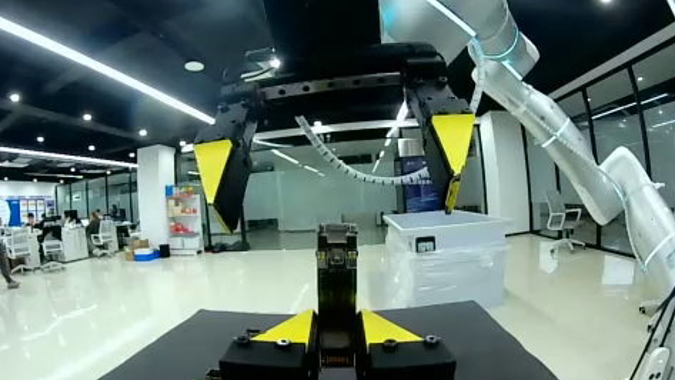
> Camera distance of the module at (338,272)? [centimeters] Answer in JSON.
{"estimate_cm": 10.1}
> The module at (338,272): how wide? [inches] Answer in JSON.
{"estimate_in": 0.5}
